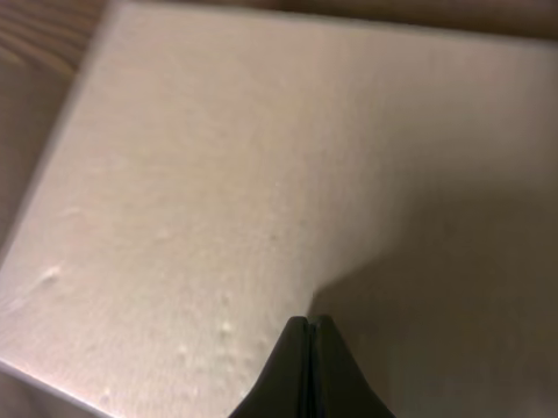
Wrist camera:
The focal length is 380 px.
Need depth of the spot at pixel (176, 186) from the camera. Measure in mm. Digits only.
122

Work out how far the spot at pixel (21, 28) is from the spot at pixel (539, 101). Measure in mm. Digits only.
356

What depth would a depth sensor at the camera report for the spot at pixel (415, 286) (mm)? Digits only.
94

